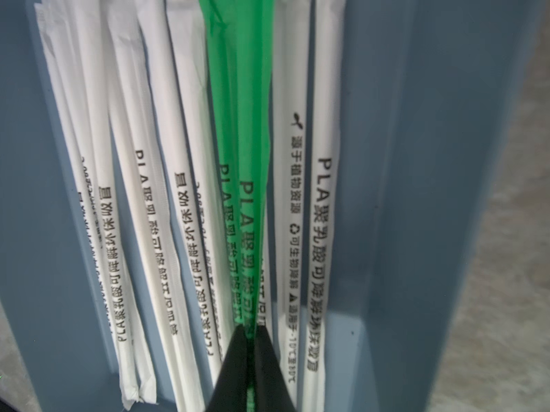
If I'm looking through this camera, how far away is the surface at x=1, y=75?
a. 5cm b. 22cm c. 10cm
c

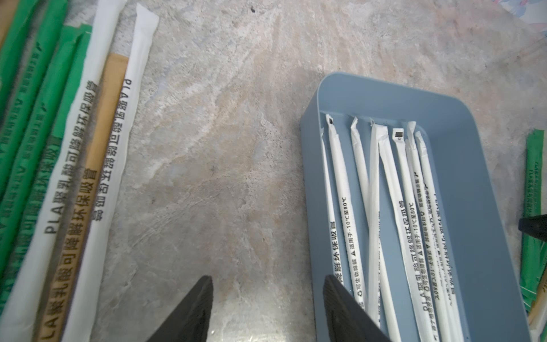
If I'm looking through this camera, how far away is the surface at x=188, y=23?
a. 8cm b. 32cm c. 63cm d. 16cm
d

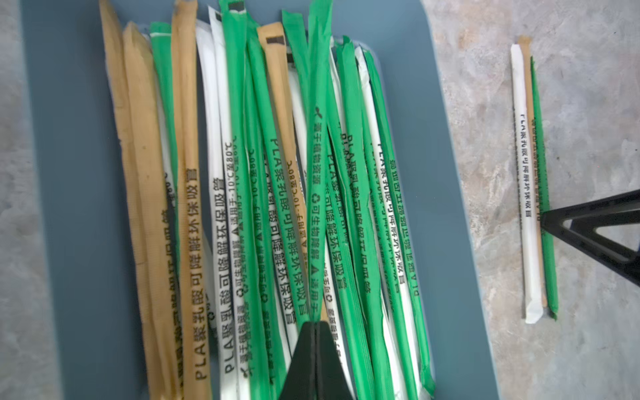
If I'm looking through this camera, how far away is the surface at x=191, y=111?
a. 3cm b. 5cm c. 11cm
c

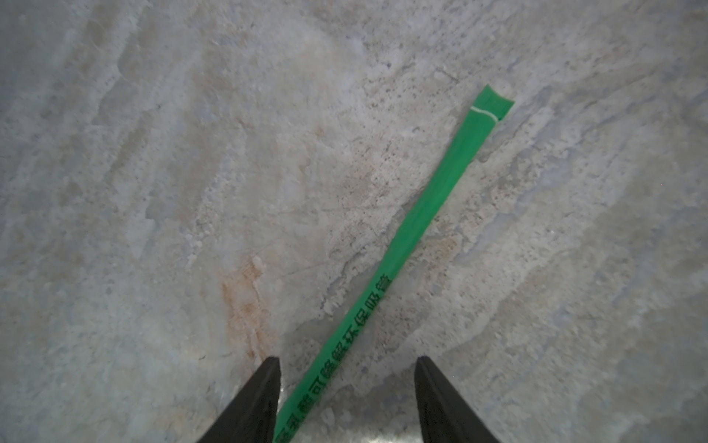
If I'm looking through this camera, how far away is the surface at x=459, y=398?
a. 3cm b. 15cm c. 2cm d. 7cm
d

